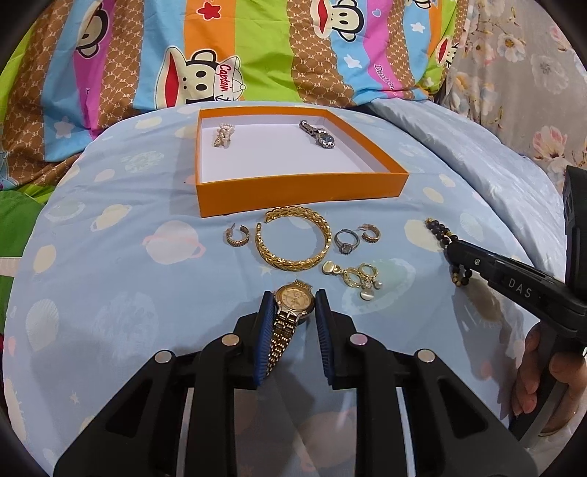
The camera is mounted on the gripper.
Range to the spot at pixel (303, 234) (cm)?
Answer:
That's 17.6 centimetres.
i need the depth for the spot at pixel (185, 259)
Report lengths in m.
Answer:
Its depth is about 0.144 metres.
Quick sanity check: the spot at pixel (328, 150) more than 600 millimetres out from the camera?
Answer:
No.
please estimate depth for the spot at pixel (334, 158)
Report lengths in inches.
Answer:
10.6 inches or so.
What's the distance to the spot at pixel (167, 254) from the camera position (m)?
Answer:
Its depth is about 0.144 metres.
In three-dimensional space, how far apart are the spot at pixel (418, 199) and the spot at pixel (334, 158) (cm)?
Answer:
That's roughly 11.7 centimetres.
